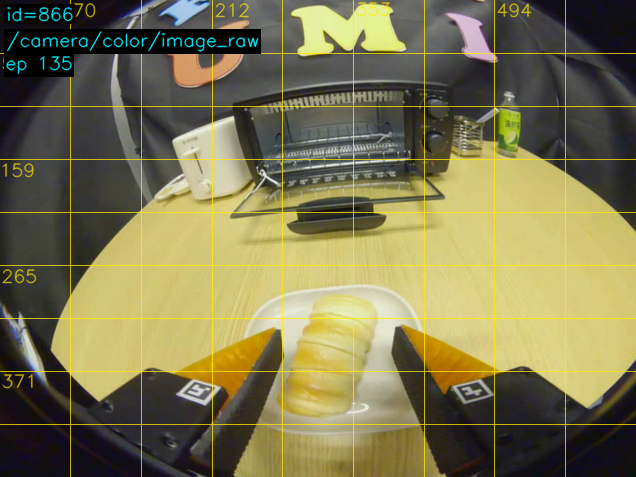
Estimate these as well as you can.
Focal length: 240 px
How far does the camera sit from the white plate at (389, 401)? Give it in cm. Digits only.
11.8
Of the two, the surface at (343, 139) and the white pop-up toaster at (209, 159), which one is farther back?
surface at (343, 139)
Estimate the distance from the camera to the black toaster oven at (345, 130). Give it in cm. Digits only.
48.2
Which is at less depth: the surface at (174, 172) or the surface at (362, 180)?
surface at (362, 180)
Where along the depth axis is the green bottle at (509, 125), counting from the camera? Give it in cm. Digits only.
36.9
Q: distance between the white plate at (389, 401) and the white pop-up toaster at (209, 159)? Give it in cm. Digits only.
44.8
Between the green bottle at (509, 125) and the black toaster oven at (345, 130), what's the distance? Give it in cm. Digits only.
40.8
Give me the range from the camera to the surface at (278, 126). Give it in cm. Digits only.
44.9
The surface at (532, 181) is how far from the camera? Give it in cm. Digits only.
31.1
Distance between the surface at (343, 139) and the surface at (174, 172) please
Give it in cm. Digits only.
69.3
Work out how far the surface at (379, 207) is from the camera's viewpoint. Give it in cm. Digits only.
30.5
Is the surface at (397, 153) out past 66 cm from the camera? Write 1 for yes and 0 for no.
0
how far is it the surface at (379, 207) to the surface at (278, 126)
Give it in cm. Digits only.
31.3
